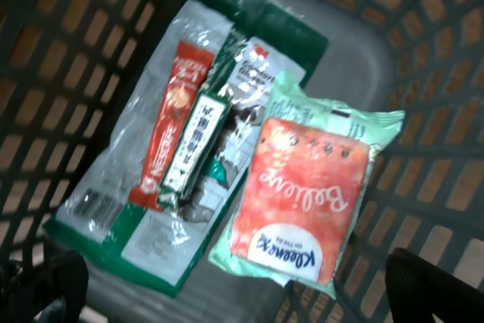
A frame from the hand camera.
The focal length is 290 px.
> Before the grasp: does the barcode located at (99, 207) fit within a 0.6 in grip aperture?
No.
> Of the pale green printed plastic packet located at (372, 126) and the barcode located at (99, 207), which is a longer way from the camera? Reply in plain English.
Of the pale green printed plastic packet located at (372, 126) and the barcode located at (99, 207), the more remote from the camera is the barcode.
